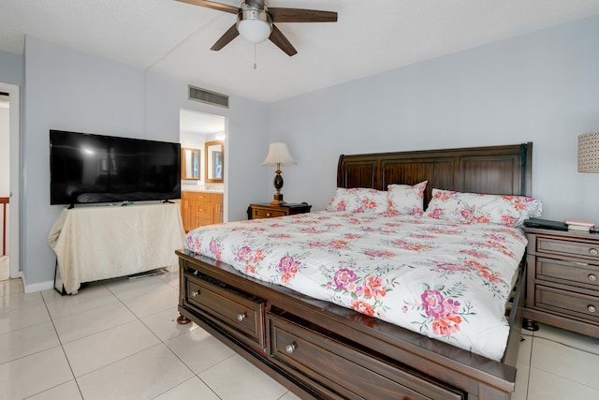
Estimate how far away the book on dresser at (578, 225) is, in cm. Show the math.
Edges: (565, 223), (595, 226)
True size ≈ 22.1 cm
Size in pixels = √((595 - 565)² + (226 - 223)²) = 30 px
Focal length ≈ 280 px
Distance = focal length · true size / size in pixels = 280 · 22.1 / 30 = 206.3 cm
